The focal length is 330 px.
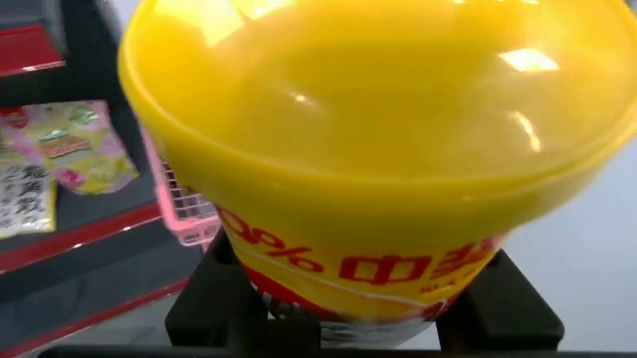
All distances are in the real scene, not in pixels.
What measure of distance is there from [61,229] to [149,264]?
0.407 meters

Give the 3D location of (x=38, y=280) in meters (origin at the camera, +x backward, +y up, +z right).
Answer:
(-0.948, -0.297, -0.810)

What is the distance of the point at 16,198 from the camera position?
634mm

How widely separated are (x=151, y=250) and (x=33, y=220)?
0.430 metres

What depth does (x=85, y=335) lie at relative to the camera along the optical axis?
3.209 feet

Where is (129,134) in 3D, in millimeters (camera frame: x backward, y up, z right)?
(-759, 104, -435)

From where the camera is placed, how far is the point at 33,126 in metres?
0.553

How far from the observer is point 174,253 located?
3.410ft

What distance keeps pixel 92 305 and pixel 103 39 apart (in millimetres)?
751

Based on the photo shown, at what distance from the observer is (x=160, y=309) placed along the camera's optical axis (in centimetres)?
104.1

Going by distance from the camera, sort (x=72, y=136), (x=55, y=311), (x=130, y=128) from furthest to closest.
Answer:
1. (x=55, y=311)
2. (x=130, y=128)
3. (x=72, y=136)

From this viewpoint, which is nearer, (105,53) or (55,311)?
(105,53)

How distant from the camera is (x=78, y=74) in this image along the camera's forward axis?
0.693 metres

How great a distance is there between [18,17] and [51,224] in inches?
17.85

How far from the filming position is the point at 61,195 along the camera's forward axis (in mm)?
670

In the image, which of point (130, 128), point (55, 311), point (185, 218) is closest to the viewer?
point (185, 218)

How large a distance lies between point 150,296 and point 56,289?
0.257 m

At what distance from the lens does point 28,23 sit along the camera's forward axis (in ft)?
1.072

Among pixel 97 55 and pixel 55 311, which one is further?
pixel 55 311

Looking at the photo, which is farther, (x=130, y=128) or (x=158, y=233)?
(x=158, y=233)

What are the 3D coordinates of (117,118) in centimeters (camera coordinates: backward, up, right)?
(-76.7, 14.3, -46.9)

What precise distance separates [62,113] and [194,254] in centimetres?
59.2

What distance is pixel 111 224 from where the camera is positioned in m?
0.678
